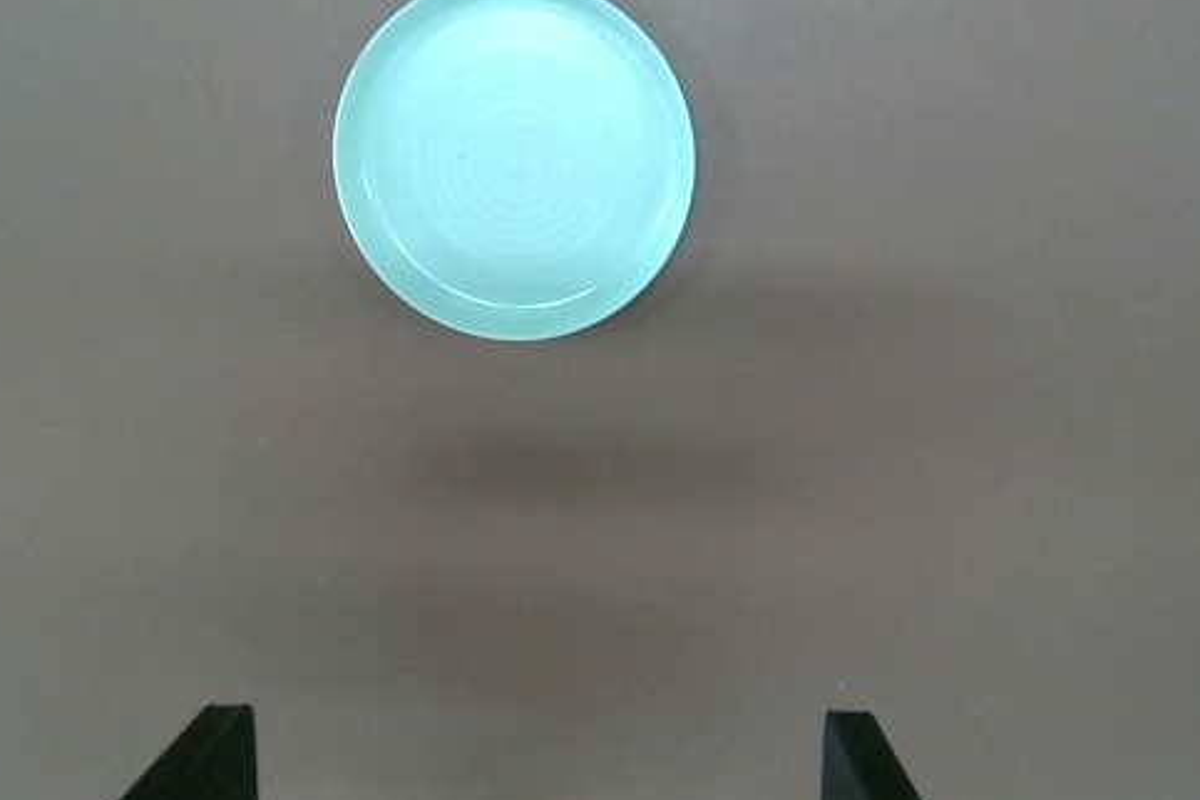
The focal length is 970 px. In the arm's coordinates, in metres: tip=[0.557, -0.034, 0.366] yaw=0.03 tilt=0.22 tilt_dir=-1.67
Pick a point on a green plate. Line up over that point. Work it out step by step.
Green plate: pixel (510, 135)
Going straight down, the gripper lands at: (603, 278)
Gap right in the picture ≈ -0.048 m
Gap up in the picture ≈ 0.074 m
Picture right, in the arm's axes = (cos(yaw), sin(yaw)) = (cos(0.03), sin(0.03)) = (1.000, 0.030)
Picture up, in the arm's axes = (-sin(yaw), cos(yaw)) = (-0.030, 1.000)
Move = gap right × picture right + gap up × picture up = -0.048 × (1.000, 0.030) + 0.074 × (-0.030, 1.000) = (-0.050, 0.073) m
Target = tip + move = (0.557, -0.034) + (-0.050, 0.073) = (0.507, 0.039) m
Distance to move = √((-0.050)² + 0.073²) = 0.088 m
Lined up to begin with (within 0.02 m)? 0.088 ≥ 0.02, so no
